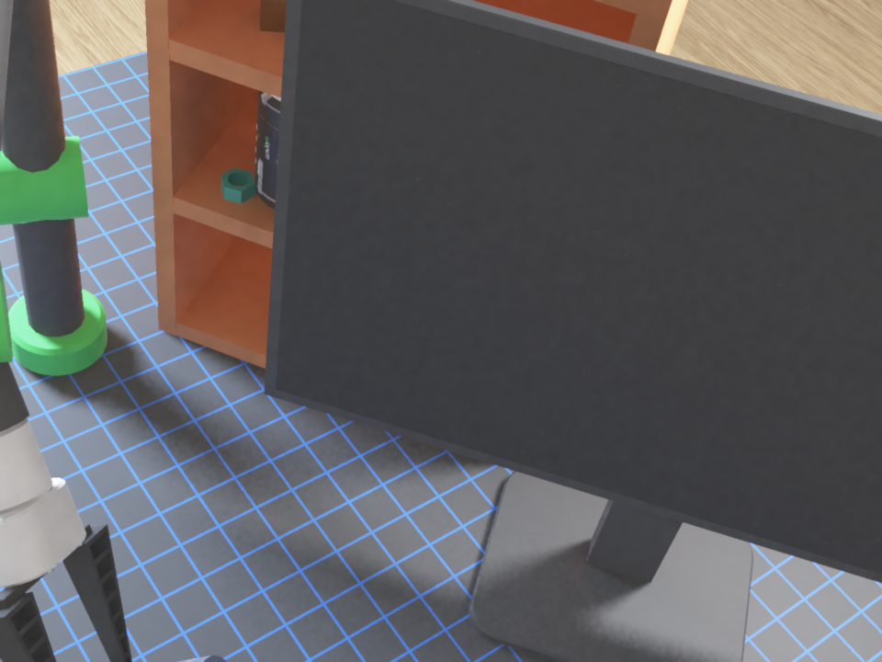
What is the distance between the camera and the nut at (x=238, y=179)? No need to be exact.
The camera is 101 centimetres from the nut at (x=238, y=179).
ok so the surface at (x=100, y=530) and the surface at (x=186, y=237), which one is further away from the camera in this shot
I'd go with the surface at (x=186, y=237).
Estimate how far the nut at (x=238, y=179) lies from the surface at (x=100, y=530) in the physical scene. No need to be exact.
Close to 36 centimetres.
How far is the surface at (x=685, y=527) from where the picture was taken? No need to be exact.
Depth: 105 centimetres.
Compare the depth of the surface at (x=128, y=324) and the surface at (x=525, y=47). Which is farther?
That's the surface at (x=128, y=324).
